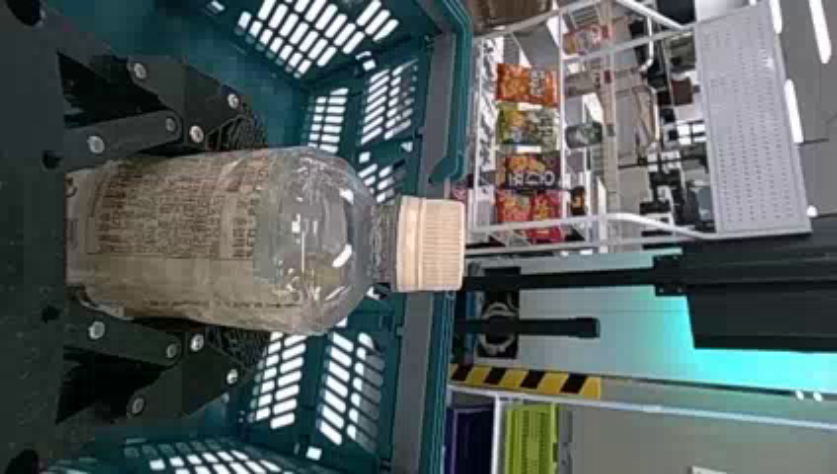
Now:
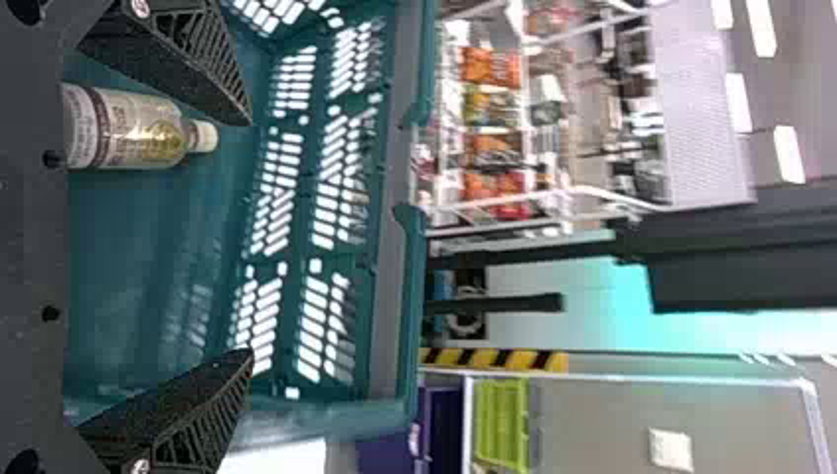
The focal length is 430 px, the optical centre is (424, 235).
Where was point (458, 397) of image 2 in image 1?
[488, 420]
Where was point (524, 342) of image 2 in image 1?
[555, 365]
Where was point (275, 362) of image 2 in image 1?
[298, 418]
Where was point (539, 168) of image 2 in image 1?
[575, 191]
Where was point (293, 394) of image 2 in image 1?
[315, 454]
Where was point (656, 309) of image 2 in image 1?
[697, 343]
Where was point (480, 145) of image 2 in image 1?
[515, 164]
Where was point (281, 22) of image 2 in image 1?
[314, 64]
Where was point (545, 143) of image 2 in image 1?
[582, 161]
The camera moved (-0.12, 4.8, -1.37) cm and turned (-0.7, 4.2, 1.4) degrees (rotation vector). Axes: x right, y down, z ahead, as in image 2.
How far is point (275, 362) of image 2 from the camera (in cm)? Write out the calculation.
Match in image 1: (298, 418)
Lens distortion: small
Corrected for the turn = (298, 418) rotated by (0.7, -4.2, -1.4) degrees = (268, 420)
Parallax in y = 420 - 362 = 58 px
Pixels from centre = 420 - 235 = 185 px
Depth = (focal length · move down - pixels from centre · move ahead) / parallax = (430 · 4.8 - 185 · (-1.37)) / 58 = (2064 - (-253.45)) / 58 = 2317.45 / 58 = 40.0 cm
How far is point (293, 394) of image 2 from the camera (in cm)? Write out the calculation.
Match in image 1: (315, 454)
Lens distortion: small
Corrected for the turn = (315, 454) rotated by (0.7, -4.2, -1.4) degrees = (287, 455)
Parallax in y = 455 - 394 = 61 px
Pixels from centre = 455 - 235 = 220 px
Depth = (focal length · move down - pixels from centre · move ahead) / parallax = (430 · 4.8 - 220 · (-1.37)) / 61 = (2064 - (-301.4)) / 61 = 2365.4 / 61 = 38.8 cm
